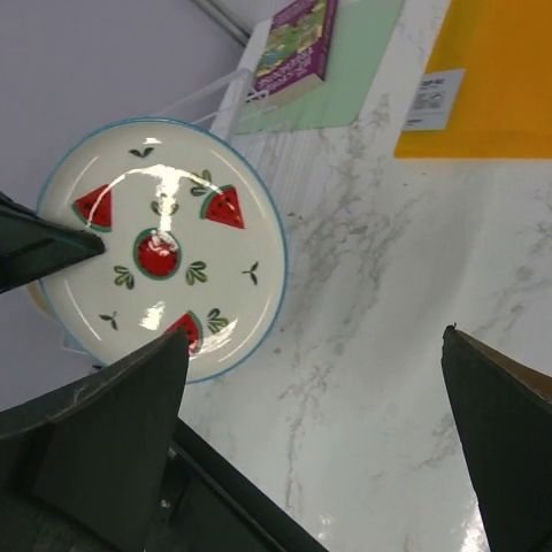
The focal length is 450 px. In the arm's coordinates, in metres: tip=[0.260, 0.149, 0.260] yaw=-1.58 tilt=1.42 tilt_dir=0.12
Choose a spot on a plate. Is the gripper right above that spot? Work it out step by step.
Plate: at (179, 209)
Spot straight below the gripper: (543, 434)
Gap right in the image ≈ -0.163 m
Gap up in the image ≈ 0.157 m
Image right, in the arm's axes = (cos(yaw), sin(yaw)) = (cos(-1.58), sin(-1.58)) = (-0.009, -1.000)
Image up, in the arm's axes = (-sin(yaw), cos(yaw)) = (1.000, -0.009)
Move = gap right × image right + gap up × image up = -0.163 × (-0.009, -1.000) + 0.157 × (1.000, -0.009) = (0.158, 0.162) m
Goal = tip + move = (0.260, 0.149) + (0.158, 0.162) = (0.418, 0.311) m
Length of the move = √(0.158² + 0.162²) = 0.226 m
Lined up (within 0.02 m)? 0.226 ≥ 0.02, so no
